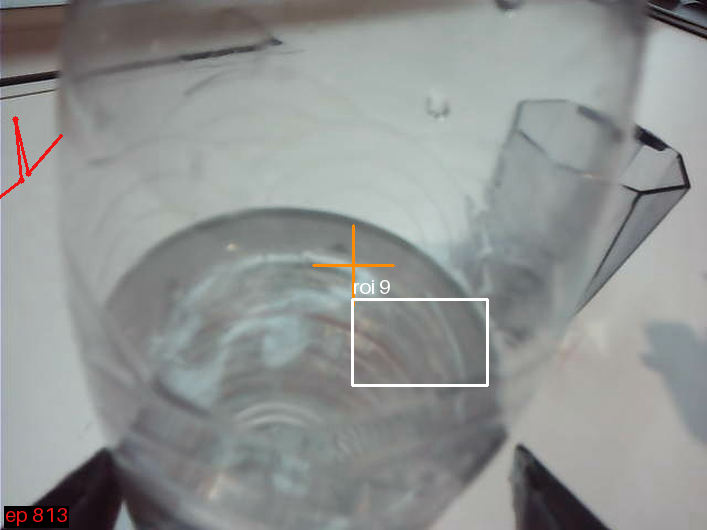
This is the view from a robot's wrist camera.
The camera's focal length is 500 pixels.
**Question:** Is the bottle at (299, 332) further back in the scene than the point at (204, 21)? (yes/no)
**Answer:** no

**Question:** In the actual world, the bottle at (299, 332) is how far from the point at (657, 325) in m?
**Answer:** 0.210 metres

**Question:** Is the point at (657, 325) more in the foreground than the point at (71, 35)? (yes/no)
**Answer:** yes

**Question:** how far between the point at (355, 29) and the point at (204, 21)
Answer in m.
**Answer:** 0.169 metres

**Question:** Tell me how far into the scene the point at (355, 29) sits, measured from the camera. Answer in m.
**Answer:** 0.576 metres

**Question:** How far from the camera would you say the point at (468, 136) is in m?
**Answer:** 0.435 metres

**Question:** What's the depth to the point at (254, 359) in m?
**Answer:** 0.244 metres

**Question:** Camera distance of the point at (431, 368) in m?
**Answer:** 0.261 metres

